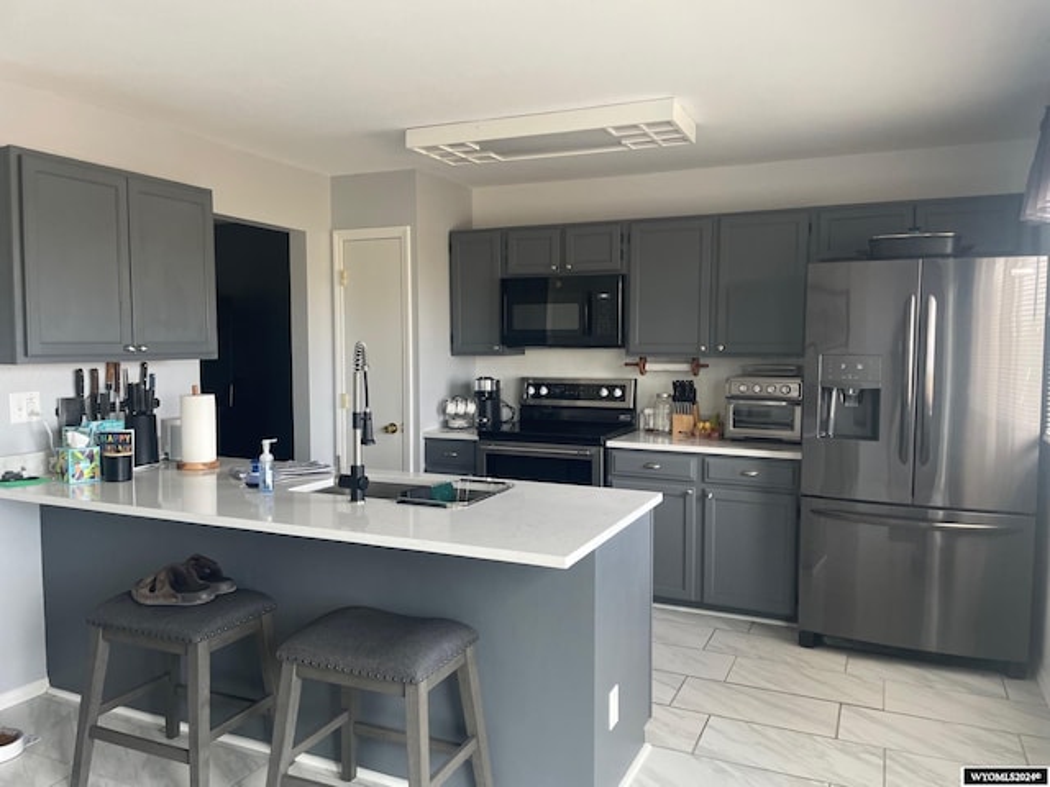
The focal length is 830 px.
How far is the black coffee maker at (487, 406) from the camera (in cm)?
507.4
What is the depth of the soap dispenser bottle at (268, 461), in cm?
292.4
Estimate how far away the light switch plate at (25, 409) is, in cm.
321.3
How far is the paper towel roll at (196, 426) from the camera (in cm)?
335.7
